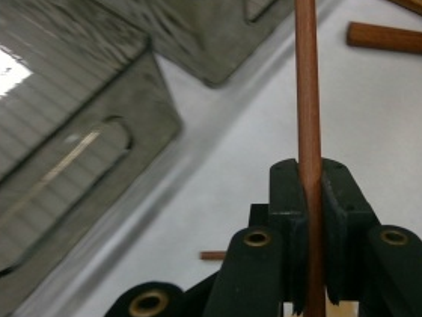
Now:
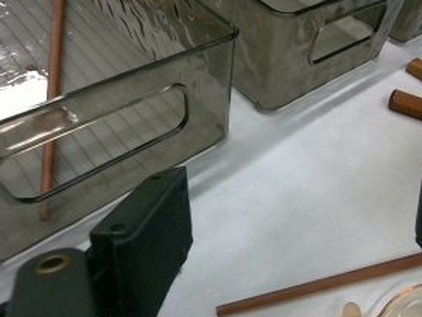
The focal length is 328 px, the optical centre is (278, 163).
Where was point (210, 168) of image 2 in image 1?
[175, 167]
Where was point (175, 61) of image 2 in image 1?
[93, 102]
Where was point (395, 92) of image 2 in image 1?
[351, 25]
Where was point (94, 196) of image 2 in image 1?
[71, 235]
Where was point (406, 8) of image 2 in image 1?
out of view
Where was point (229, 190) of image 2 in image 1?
[199, 186]
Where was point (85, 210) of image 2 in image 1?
[68, 247]
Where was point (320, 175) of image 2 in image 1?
[284, 145]
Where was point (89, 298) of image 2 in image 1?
on the gripper
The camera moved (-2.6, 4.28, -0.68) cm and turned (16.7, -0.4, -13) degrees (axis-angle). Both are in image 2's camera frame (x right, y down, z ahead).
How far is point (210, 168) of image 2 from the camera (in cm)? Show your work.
In image 1: (175, 167)
Lens distortion: small
Without the rotation = (175, 167) rotated by (-16.7, 0.4, 13) degrees = (164, 240)
Disparity in y = 240 - 168 = 72 px
Pixels from centre = 240 - 163 = 77 px
Depth = (focal length × move down - pixels from centre × move ahead) / disparity = (328 × 4.28 - 77 × (-0.68)) / 72 = (1403.84 - (-52.36)) / 72 = 1456.2 / 72 = 20.2 cm
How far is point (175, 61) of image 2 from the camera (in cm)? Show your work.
In image 1: (93, 102)
Lens distortion: small
Without the rotation = (93, 102) rotated by (-16.7, 0.4, 13) degrees = (108, 159)
Disparity in y = 159 - 61 = 98 px
Pixels from centre = 159 - 163 = -4 px
Depth = (focal length × move down - pixels from centre × move ahead) / disparity = (328 × 4.28 - (-4) × (-0.68)) / 98 = (1403.84 - 2.72) / 98 = 1401.12 / 98 = 14.3 cm
